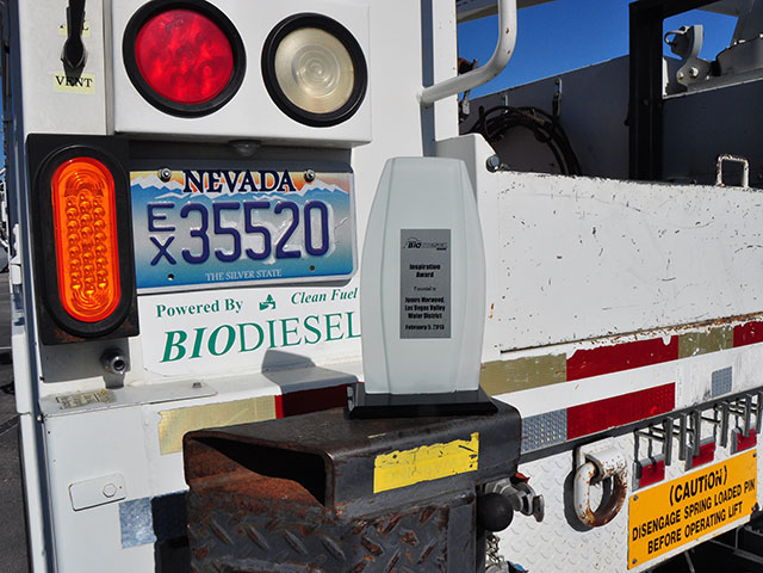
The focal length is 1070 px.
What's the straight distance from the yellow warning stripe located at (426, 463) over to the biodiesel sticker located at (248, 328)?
0.36 meters
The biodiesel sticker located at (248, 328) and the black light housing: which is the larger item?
The biodiesel sticker
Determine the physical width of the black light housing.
0.12 meters
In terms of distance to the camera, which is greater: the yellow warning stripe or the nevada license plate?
The nevada license plate
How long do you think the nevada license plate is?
0.29 meters
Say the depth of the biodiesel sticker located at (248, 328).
1.46 meters
